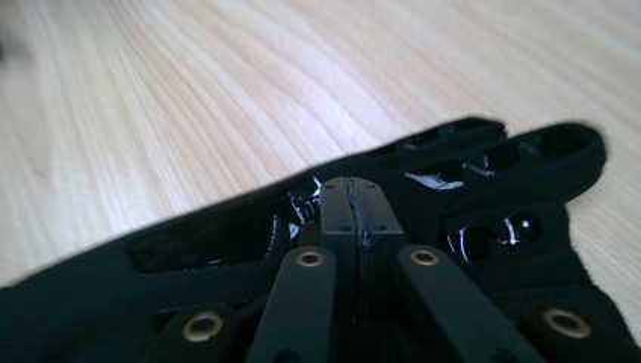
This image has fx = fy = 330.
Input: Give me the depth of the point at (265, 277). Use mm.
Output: approx. 96 millimeters
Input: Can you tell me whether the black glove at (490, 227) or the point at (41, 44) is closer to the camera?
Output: the black glove at (490, 227)
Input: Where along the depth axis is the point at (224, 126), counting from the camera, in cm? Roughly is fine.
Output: approx. 14 centimeters
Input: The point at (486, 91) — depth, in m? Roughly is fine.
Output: approx. 0.15 meters
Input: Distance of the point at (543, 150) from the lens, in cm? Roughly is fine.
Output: approx. 12 centimeters
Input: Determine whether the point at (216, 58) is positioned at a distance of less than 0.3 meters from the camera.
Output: yes
